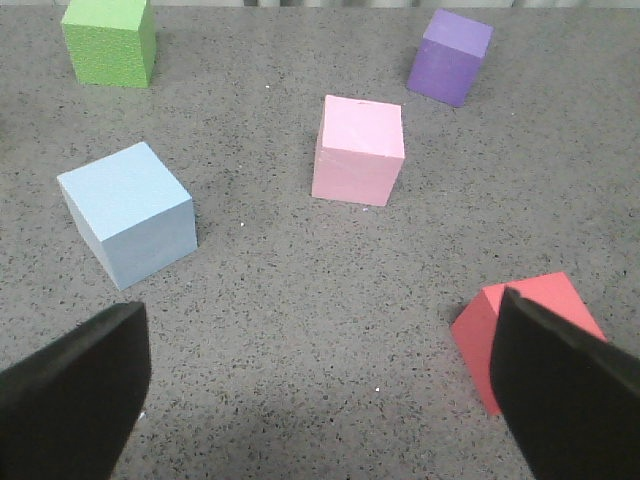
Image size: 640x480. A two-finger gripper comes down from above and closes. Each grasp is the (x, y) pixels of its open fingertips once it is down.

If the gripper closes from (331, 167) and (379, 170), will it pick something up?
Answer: No

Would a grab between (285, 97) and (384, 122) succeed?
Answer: No

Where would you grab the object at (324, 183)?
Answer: [[307, 167], [402, 169]]

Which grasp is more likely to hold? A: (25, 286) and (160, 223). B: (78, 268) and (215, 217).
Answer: B

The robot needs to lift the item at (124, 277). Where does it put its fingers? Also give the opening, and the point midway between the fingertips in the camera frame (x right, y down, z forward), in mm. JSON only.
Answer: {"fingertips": [[60, 223], [203, 218]], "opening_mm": 90, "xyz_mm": [-125, 2, 331]}

